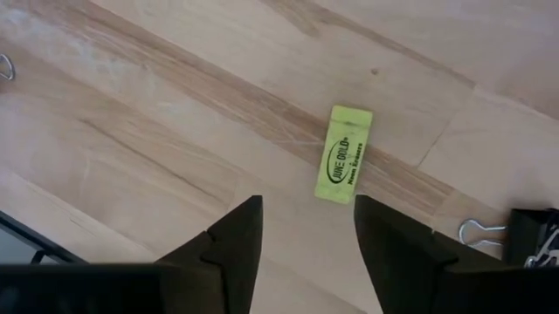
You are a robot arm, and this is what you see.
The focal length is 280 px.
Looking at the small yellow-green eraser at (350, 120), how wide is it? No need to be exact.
20 millimeters
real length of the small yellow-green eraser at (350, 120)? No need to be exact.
49 millimeters
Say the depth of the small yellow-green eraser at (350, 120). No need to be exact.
138 millimeters
